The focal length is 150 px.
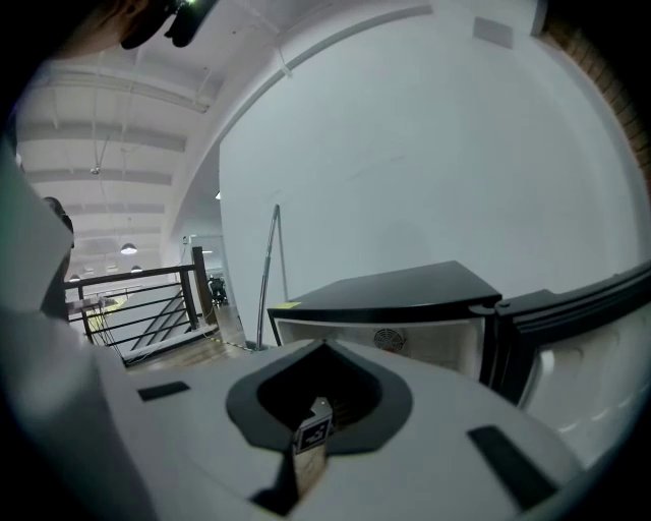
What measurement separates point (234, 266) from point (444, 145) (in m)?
1.444

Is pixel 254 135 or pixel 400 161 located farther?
pixel 254 135

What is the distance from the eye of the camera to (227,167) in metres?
1.123

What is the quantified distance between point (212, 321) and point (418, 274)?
8.377ft

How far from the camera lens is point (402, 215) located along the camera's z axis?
514 mm

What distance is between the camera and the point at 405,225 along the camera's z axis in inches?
20.14

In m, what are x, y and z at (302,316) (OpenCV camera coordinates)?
(-0.044, 0.102, 0.273)

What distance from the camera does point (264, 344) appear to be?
1012 mm

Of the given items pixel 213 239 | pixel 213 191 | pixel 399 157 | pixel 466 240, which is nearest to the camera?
pixel 466 240

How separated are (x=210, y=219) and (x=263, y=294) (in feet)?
16.336

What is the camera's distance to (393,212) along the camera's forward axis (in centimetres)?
52.9

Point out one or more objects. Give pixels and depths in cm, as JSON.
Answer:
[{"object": "fridge", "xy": [387, 296], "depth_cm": 23.1}]

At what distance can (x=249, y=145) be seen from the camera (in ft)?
3.084

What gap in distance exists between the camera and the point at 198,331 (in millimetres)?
1624

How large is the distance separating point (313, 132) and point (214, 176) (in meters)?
2.380

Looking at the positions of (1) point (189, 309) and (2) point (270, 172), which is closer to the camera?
(2) point (270, 172)

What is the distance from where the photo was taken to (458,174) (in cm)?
39.5

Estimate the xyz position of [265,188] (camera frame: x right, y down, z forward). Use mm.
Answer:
(-375, -451, 863)
